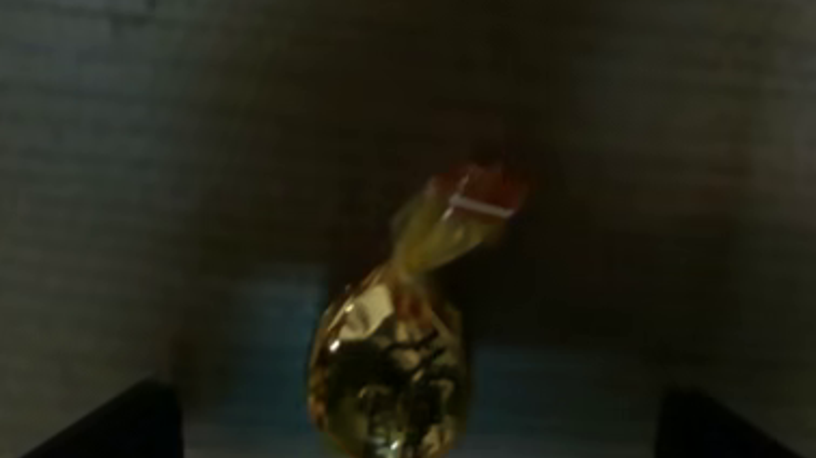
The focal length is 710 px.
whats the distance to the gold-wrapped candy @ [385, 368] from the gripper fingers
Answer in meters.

0.016

